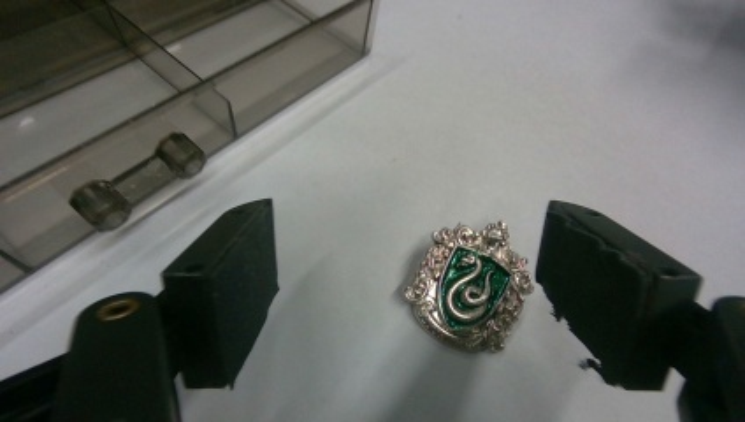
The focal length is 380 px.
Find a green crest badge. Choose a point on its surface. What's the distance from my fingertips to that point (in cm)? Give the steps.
Where the fingertips would meet: pixel (405, 236), depth ≈ 11.4 cm
Green crest badge: pixel (470, 287), depth ≈ 11.3 cm
Forward = object depth − fingertip depth = 11.3 − 11.4 = -0.1 cm
Right of the fingertips ≈ 1.9 cm
Down from the fingertips ≈ 1.5 cm
Total distance = √(forward² + right² + down²) = √((-0.1)² + 1.9² + 1.5²) = 2.4 cm
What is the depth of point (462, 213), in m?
0.138
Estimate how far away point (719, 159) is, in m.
0.174
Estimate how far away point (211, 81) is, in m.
0.114
